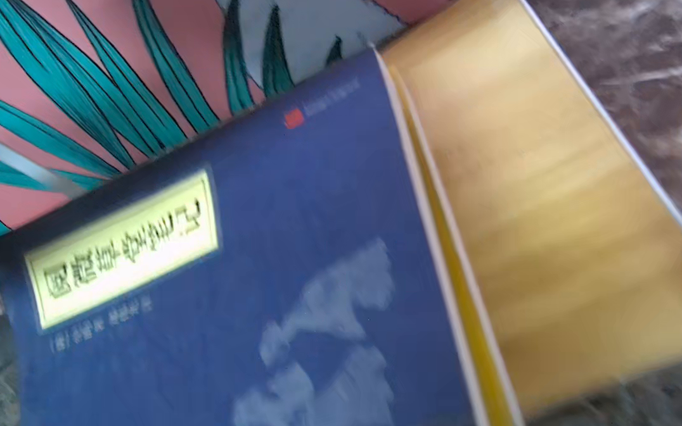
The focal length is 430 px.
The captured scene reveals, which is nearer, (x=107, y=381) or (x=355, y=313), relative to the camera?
(x=355, y=313)

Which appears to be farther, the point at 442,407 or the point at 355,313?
the point at 355,313

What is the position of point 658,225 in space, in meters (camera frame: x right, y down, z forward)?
(0.102, 0.004, 0.126)

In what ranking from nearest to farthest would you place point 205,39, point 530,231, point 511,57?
1. point 530,231
2. point 511,57
3. point 205,39

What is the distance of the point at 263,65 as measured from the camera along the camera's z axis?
14.83 inches

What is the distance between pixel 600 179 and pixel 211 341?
145mm

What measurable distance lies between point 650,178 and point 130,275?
0.636ft

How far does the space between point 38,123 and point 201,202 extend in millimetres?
363

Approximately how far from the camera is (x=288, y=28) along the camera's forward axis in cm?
34.8

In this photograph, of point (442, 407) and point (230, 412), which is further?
point (230, 412)

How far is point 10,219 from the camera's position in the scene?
0.573m

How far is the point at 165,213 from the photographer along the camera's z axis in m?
0.178

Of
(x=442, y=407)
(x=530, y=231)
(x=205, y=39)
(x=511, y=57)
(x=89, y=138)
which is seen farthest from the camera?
(x=89, y=138)

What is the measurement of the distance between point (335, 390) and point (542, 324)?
7.2cm

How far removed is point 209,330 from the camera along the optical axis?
5.80 inches

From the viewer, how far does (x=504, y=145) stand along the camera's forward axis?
6.89 inches

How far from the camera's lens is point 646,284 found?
12.0 cm

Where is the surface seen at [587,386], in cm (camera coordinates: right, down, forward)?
(7.4, 4.9, 11.7)

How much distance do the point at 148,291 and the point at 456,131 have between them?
0.465 feet

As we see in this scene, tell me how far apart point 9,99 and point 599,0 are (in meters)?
0.473

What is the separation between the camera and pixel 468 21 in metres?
0.224

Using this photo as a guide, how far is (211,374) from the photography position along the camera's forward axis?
5.50 inches

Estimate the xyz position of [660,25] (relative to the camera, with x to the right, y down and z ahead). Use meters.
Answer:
(0.157, -0.086, 0.202)
